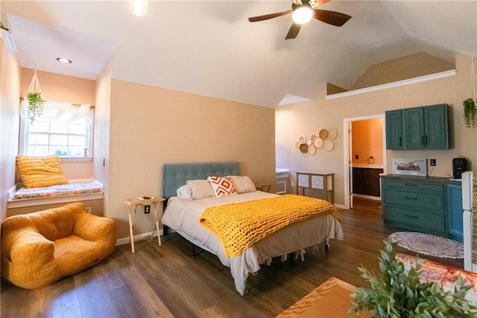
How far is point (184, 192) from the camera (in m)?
3.391
